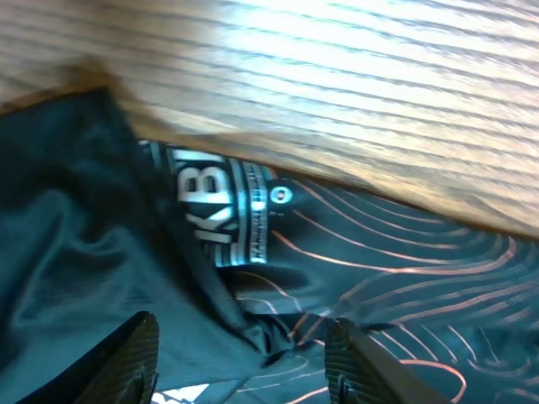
whats the distance gripper tips -> the fabric near [65, 228]
In cm, please. Tell me briefly. Answer: Something like 8.0 cm.
